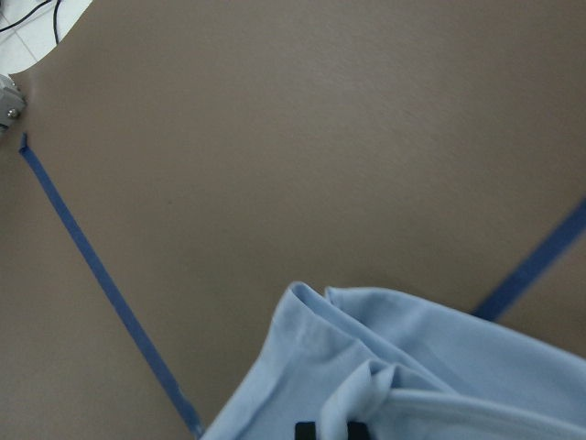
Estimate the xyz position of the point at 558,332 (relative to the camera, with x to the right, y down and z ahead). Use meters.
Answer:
(0.120, 0.052, 0.193)

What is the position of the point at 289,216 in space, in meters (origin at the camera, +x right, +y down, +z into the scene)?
(-0.003, -0.001, 0.257)

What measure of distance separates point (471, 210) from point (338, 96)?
10.6cm

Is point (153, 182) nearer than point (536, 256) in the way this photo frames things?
No

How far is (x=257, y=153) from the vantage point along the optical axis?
27.6cm

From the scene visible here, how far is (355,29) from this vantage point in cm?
26.9

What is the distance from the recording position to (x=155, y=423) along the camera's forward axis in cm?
26.1

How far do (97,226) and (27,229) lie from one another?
0.261 feet

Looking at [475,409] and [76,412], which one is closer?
[475,409]

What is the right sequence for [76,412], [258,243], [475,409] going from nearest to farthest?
1. [475,409]
2. [258,243]
3. [76,412]

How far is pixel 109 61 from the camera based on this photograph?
0.35 meters

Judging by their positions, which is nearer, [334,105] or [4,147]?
[334,105]

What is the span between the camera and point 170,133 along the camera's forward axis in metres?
0.31

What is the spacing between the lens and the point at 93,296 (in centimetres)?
30.4

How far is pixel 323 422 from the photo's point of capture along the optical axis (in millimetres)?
194

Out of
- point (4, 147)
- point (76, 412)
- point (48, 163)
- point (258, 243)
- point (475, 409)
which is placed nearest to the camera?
point (475, 409)

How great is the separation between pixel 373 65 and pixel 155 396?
0.808ft

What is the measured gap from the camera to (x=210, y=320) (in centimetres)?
26.3

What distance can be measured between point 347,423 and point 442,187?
0.419ft

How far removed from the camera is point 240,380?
24.5 centimetres

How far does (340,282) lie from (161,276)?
0.12m

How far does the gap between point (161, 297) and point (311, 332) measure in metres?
0.11

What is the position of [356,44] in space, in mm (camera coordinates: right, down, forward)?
(39, -110, 267)
